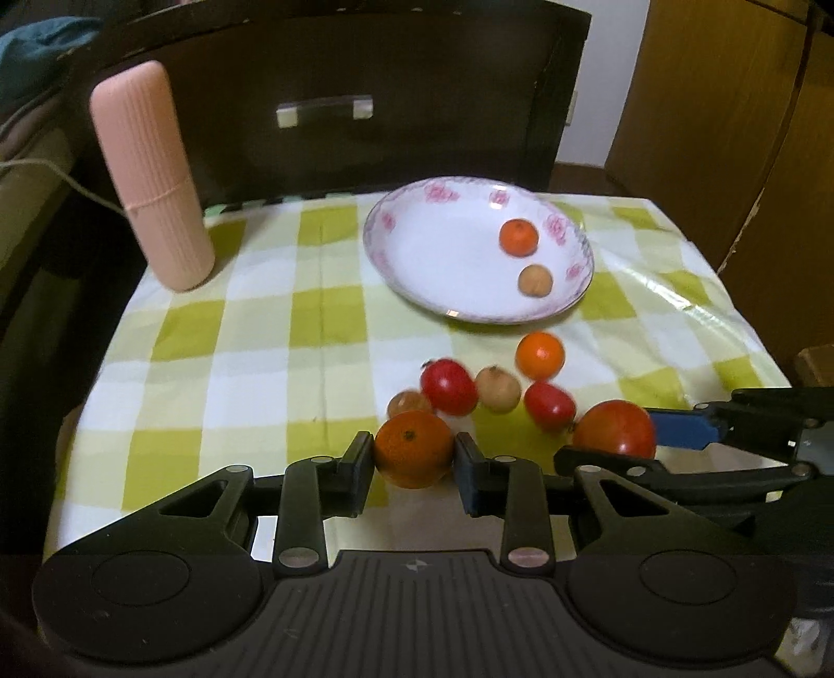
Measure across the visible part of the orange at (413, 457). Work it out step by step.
True size: about 3.0 cm
Opposite edges: (413, 410), (413, 488)
Size in pixels = 488 - 410 = 78 px
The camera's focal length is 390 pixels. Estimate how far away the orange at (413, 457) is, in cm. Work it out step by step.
Distance from the camera = focal length * true size / size in pixels = 390 * 3.0 / 78 = 15.0 cm
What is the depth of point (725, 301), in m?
0.307
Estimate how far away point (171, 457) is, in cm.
20.2
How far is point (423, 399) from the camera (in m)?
0.221
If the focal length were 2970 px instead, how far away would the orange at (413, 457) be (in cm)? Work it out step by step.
Distance from the camera = focal length * true size / size in pixels = 2970 * 3.0 / 78 = 114.2 cm
